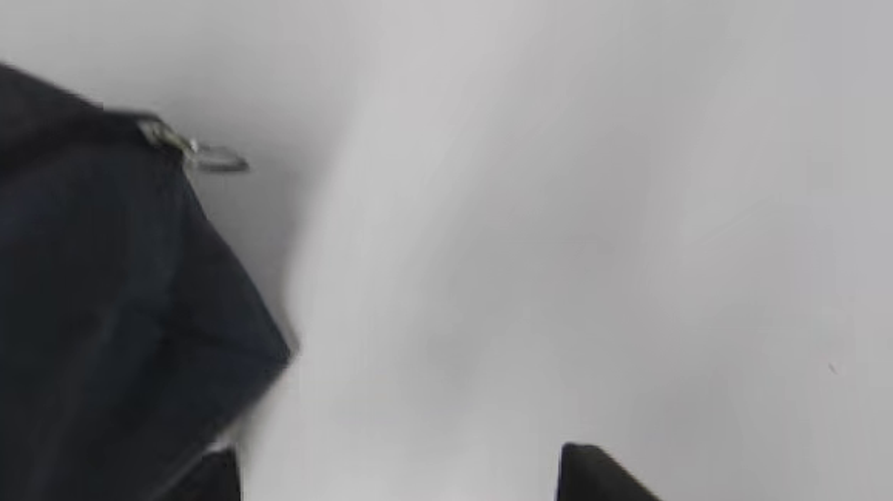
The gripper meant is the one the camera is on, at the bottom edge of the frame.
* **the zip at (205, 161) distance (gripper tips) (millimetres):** 270
